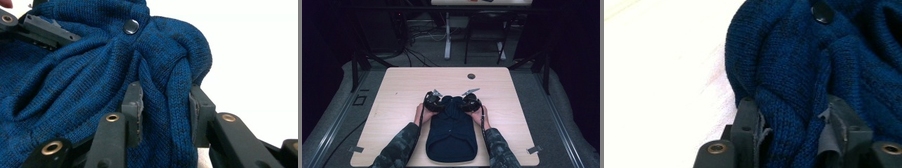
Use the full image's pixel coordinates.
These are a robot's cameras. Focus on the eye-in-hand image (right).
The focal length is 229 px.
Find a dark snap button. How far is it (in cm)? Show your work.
Position in the image: (822, 12)
Endpoints: (814, 4), (831, 22)
Span in the image = √((831 - 814)² + (22 - 4)²) = 25 px
Actual span ≈ 1.0 cm
Distance from the camera = focal length · actual span / span in the image = 229 · 1.0 / 25 = 9.2 cm
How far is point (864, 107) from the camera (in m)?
0.090
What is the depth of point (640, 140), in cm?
11.3
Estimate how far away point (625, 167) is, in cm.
10.8
